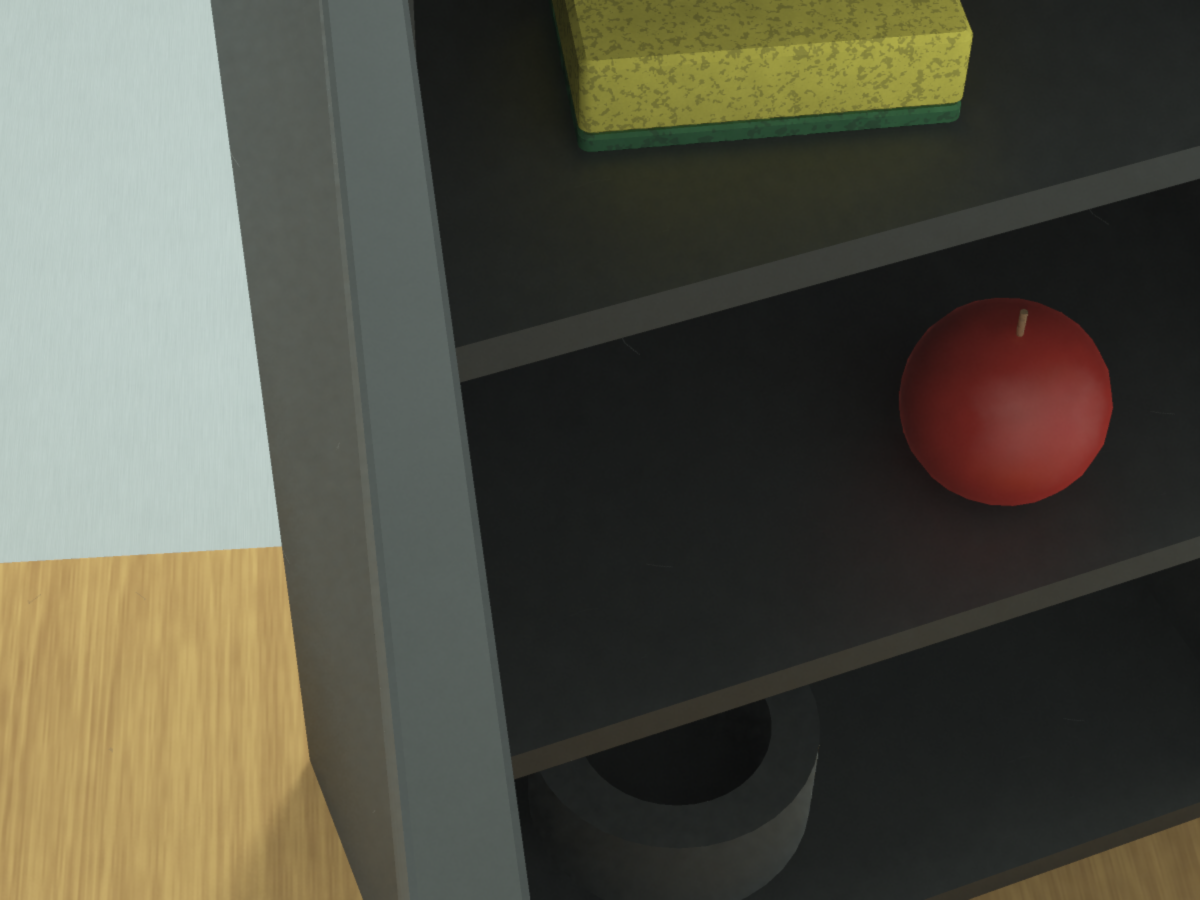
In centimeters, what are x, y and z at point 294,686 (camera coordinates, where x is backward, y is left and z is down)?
(-100.7, 12.9, 10.0)

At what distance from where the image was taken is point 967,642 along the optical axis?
1012 mm

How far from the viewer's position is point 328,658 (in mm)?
840

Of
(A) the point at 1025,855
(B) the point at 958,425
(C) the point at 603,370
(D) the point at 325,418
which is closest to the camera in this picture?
(D) the point at 325,418

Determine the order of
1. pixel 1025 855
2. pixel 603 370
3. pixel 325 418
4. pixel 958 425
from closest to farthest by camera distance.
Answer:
pixel 325 418
pixel 958 425
pixel 603 370
pixel 1025 855

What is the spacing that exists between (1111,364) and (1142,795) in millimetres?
202

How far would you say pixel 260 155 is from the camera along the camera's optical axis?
0.681 meters

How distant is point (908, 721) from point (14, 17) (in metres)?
1.754

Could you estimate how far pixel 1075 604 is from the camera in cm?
102.7

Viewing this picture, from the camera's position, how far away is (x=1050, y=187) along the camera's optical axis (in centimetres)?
64.3

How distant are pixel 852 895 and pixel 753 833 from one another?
0.062 meters

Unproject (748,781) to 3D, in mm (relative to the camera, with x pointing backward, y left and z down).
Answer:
(-907, -56, 126)

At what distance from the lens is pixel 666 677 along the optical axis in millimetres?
765

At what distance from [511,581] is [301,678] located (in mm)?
173

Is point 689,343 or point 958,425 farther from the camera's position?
point 689,343

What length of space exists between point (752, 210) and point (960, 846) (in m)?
0.395

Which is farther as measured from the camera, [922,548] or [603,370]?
[603,370]

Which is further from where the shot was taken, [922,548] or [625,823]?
[625,823]

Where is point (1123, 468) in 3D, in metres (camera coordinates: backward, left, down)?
(-0.828, -0.182, 0.006)

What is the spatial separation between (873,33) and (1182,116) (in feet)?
0.311

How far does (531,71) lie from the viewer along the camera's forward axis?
67.1 cm

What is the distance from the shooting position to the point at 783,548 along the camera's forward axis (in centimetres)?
80.1

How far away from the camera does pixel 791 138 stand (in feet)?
2.146
